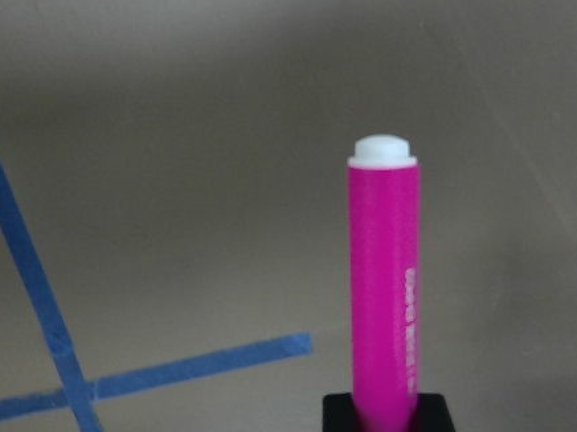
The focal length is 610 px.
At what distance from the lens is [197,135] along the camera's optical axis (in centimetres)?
23.9

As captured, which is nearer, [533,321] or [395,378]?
[395,378]

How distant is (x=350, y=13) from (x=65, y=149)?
121mm

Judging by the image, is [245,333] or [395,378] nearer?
[395,378]

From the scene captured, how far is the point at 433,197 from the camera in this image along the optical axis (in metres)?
0.237

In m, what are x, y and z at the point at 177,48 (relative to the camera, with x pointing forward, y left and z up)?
(0.232, 0.041, 0.063)

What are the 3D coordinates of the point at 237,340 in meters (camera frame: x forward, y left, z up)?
(0.258, 0.021, -0.052)

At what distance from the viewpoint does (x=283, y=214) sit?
0.243 meters

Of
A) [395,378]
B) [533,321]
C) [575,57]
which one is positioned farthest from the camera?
[533,321]

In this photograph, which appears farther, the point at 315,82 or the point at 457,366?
the point at 457,366

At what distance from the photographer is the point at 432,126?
23.0cm

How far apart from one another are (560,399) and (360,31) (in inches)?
6.81

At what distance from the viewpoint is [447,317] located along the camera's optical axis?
0.248 metres

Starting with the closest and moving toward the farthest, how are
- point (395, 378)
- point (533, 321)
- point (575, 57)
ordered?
point (395, 378) < point (575, 57) < point (533, 321)

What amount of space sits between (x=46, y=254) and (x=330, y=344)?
121mm

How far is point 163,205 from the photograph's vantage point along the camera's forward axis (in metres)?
0.247

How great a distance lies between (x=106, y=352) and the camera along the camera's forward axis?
26.5 cm

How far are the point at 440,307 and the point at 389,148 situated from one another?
132 millimetres

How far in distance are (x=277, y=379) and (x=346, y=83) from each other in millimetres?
126

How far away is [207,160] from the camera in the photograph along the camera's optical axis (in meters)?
0.241

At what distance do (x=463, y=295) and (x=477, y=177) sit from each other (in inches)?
1.92

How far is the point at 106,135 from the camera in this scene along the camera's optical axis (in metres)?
0.242

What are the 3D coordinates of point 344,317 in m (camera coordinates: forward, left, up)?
(0.252, -0.023, -0.042)
